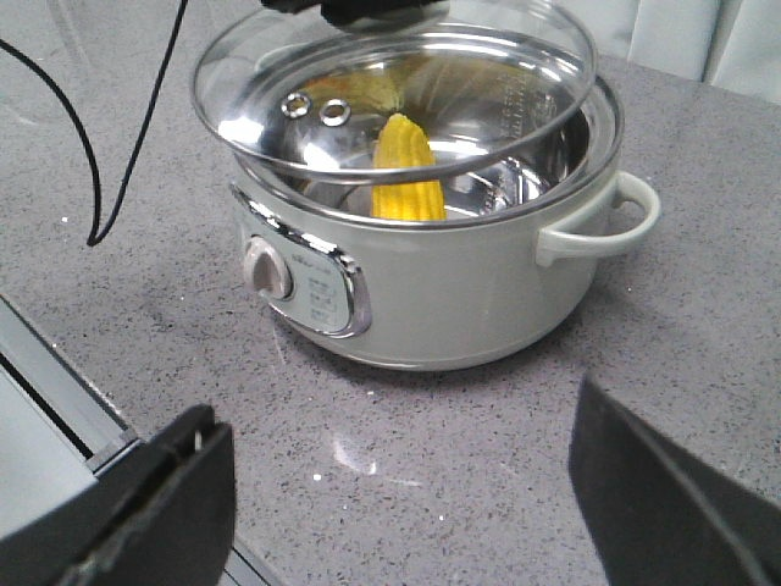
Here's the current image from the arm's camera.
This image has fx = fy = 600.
TCP move to the corn at (x=403, y=145) (L/R, U/D, F/B): right 1 centimetre, up 1 centimetre and forward 33 centimetres
lateral correction for the pot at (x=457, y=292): right
measured fingertip distance to the round metallic knob: 24 centimetres
